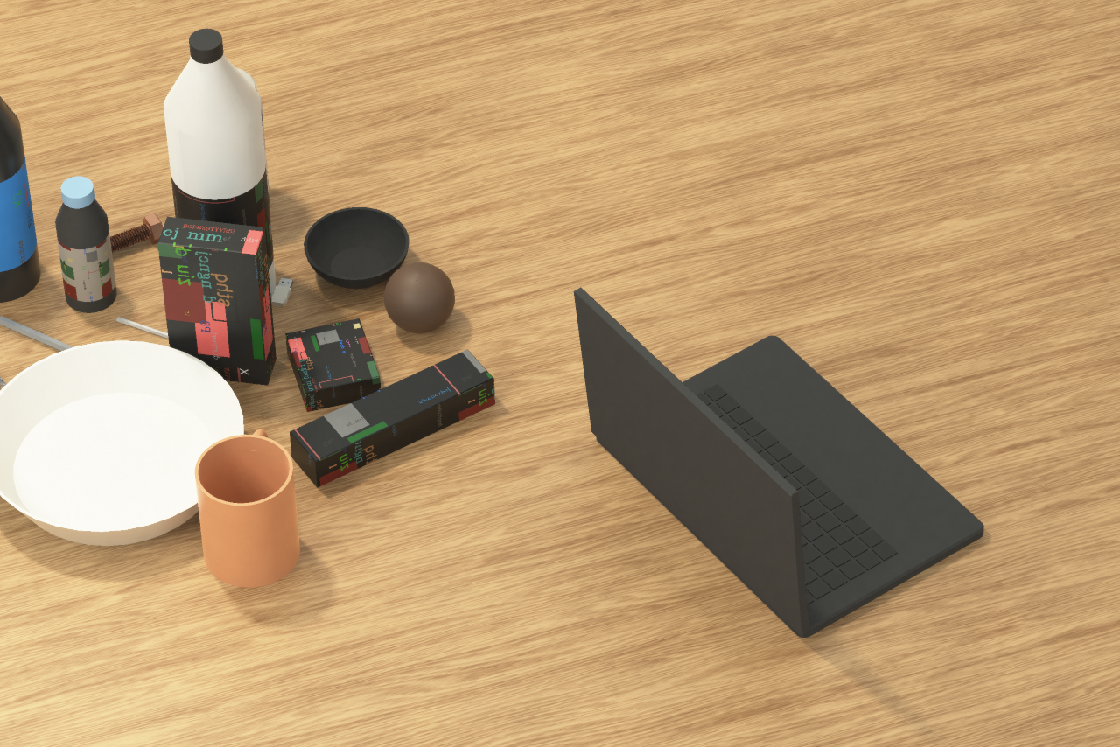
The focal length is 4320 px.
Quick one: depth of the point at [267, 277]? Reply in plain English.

From where the picture was taken, the point at [267, 277] is about 13.0 ft away.

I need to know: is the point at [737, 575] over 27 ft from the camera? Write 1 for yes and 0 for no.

0

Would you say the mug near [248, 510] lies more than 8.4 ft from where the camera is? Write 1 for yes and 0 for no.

1

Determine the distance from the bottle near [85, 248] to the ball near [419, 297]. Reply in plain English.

From the bottle near [85, 248] to the ball near [419, 297] it is 1.0 ft.

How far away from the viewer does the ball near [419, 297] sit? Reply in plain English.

The depth of the ball near [419, 297] is 13.2 ft.

